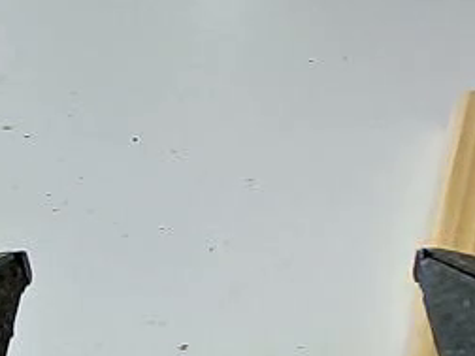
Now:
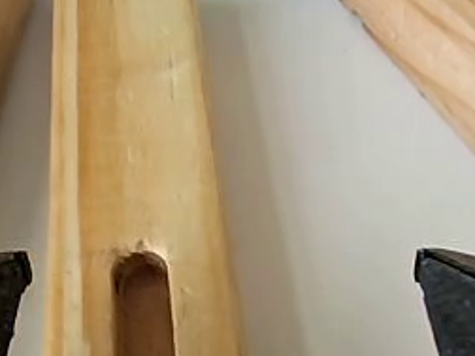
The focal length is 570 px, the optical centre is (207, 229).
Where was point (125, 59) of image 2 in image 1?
out of view
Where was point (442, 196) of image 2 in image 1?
out of view
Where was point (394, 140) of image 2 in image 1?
out of view
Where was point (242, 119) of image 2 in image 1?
out of view
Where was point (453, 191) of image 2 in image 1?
out of view
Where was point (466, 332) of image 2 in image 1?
on the gripper
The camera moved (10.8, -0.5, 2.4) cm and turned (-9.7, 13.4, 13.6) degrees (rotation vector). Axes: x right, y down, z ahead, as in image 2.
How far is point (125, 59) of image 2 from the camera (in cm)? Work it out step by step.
In image 1: out of view, so can't triangulate
Estimated depth ≈ 13.5 cm
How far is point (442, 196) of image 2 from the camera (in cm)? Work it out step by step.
In image 1: out of view, so can't triangulate
Estimated depth ≈ 15.1 cm
